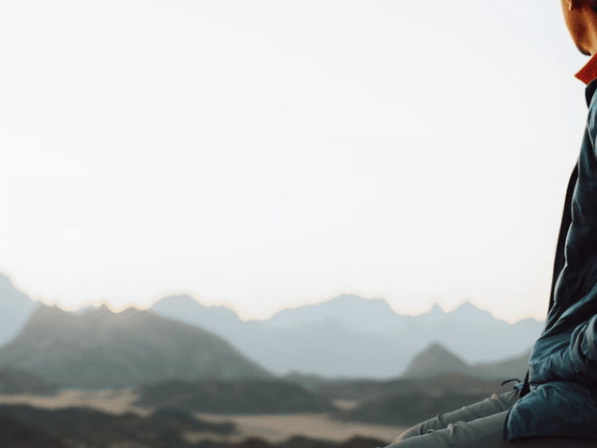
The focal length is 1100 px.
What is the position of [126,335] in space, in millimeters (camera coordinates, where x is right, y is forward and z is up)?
(-8230, 52655, -5315)

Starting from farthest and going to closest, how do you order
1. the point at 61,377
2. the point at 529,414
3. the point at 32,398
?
the point at 61,377
the point at 32,398
the point at 529,414

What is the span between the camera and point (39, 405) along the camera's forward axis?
36938 millimetres

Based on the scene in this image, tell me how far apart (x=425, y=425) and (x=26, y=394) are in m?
41.7

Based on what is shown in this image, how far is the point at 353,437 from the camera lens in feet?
89.1

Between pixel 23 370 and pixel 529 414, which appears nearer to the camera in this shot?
pixel 529 414

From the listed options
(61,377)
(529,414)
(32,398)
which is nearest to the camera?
(529,414)

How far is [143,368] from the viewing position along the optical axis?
50.1 meters

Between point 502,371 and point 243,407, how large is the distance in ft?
39.4

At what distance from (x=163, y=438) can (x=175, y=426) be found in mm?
1785

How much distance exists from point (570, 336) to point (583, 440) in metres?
0.25

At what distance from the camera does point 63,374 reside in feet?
163

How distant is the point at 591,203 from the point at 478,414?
0.74 metres

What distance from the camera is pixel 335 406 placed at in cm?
4050

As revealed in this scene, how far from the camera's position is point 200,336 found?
53301mm

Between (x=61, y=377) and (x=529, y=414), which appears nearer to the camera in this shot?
(x=529, y=414)

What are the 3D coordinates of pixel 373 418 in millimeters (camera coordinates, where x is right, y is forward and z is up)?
(2443, 35937, -6348)

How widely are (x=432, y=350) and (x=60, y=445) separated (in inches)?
1306

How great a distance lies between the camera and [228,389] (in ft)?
133

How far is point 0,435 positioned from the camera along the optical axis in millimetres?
23774

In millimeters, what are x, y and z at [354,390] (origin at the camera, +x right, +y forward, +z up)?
(2418, 47438, -7170)

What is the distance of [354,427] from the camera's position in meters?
33.5
